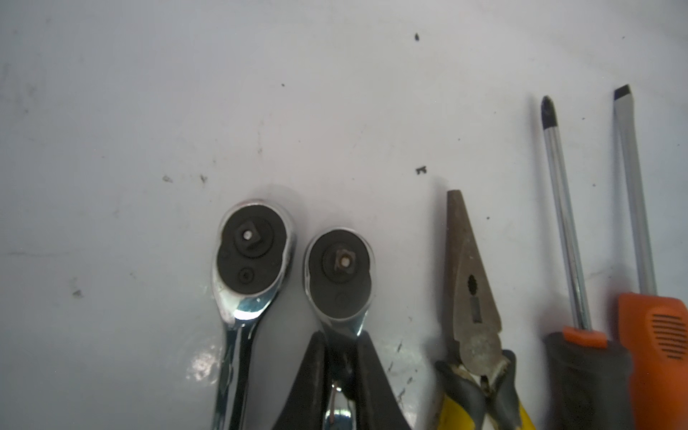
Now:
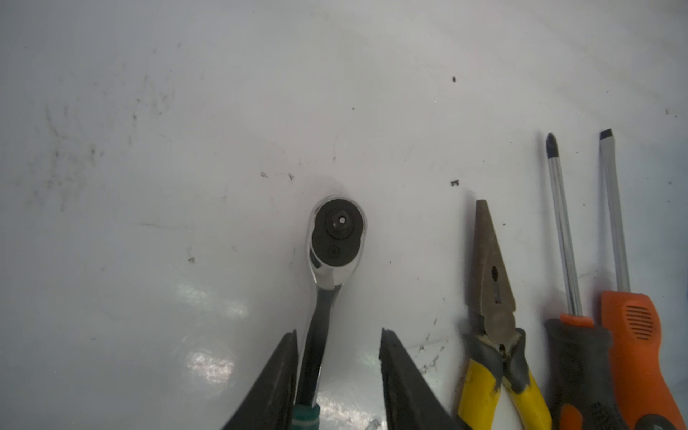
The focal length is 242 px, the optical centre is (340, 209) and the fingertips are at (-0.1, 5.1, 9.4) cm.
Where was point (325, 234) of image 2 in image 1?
[234, 253]
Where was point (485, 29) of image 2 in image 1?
out of view
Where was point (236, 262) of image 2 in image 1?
[134, 292]
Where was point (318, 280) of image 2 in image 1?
[224, 313]
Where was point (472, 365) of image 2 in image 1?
[446, 402]
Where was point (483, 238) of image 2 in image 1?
[455, 240]
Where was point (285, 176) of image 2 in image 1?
[195, 179]
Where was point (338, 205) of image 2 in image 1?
[252, 213]
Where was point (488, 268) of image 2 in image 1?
[463, 279]
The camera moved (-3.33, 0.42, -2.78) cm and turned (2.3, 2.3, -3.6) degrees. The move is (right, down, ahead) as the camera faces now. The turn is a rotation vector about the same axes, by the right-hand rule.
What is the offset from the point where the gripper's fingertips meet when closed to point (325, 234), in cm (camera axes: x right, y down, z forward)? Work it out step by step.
Match in image 1: (234, 253)
Lens distortion: small
With the camera's turn undone = (234, 253) rotated by (-2.3, -2.3, 3.6) degrees = (218, 257)
Shift in x = 218 - 325 = -107 px
Pixels from centre = 218 - 340 = -122 px
Depth = (focal length * move right - pixels from centre * move ahead) / shift = (242 * (-3.33) - (-122) * (-2.78)) / (-107) = (-805.86 - 339.16) / (-107) = -1145.02 / (-107) = 10.7 cm
Right of the camera = (x - centre x) * depth / focal length = (325 - 340) * 10.7 / 242 = -0.7 cm
Down from the camera = (y - centre y) * depth / focal length = (234 - 209) * 10.7 / 242 = 1.1 cm
Offset = (right, down, depth) - fingertips = (-0.7, 1.1, 10.7) - (-0.1, 5.1, 9.4) = (-0.6, -4.0, 1.3) cm
Is that point where the fingertips would close? no
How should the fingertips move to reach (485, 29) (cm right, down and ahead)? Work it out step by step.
Match in image 1: out of view, so can't triangulate
Estimated depth ~ 15.9 cm
Right of the camera ~ 9.6 cm
Down from the camera ~ -11.1 cm
Offset = (right, down, depth) - fingertips = (9.6, -11.1, 15.9) - (-0.1, 5.1, 9.4) = (9.7, -16.2, 6.5) cm
Is that point where the fingertips would close? no
